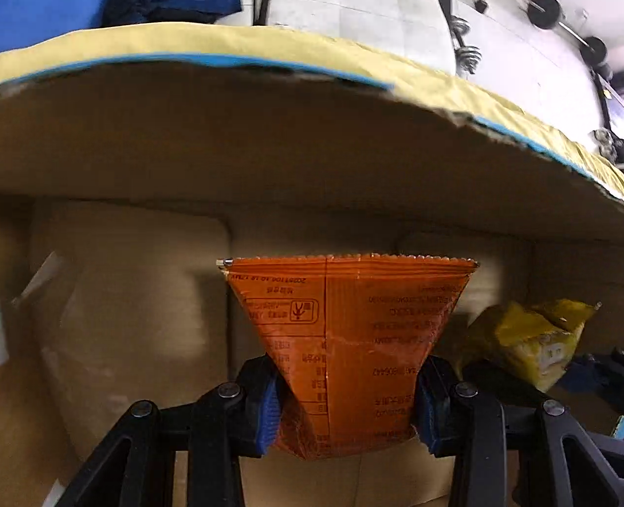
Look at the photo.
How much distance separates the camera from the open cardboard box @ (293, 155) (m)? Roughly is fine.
0.08 metres from the camera.
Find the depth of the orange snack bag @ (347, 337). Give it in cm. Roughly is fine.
The camera is 8 centimetres from the orange snack bag @ (347, 337).
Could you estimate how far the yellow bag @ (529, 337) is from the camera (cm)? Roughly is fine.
Around 9 centimetres.
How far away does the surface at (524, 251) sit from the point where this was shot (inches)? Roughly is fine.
Its depth is about 7 inches.
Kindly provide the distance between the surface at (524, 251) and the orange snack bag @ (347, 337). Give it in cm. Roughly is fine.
It comes to 17 centimetres.
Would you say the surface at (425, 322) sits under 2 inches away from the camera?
no
